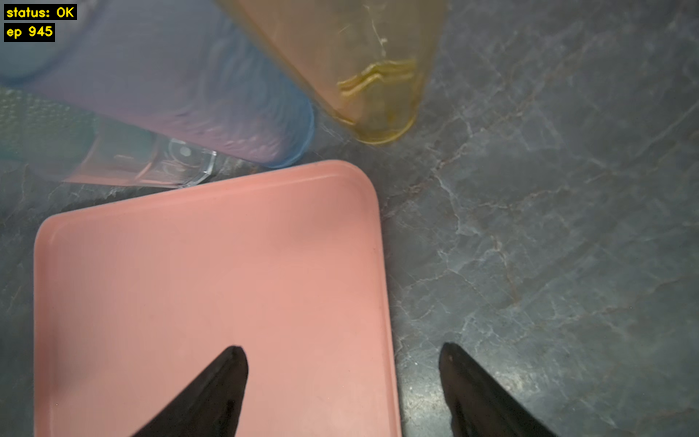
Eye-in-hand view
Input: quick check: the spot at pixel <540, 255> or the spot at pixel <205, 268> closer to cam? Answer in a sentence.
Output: The spot at pixel <540, 255> is closest.
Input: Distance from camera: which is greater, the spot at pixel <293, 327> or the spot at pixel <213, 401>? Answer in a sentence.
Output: The spot at pixel <293, 327> is further away.
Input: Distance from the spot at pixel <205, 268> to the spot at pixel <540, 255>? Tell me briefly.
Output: 0.254 meters or so.
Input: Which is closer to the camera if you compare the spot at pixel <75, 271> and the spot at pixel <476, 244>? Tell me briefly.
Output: Should be the spot at pixel <476, 244>.
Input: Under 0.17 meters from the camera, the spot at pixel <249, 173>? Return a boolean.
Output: false
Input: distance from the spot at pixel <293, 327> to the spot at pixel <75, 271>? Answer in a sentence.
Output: I'd say 0.270 meters.
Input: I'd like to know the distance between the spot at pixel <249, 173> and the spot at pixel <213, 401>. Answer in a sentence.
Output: I get 0.171 meters.
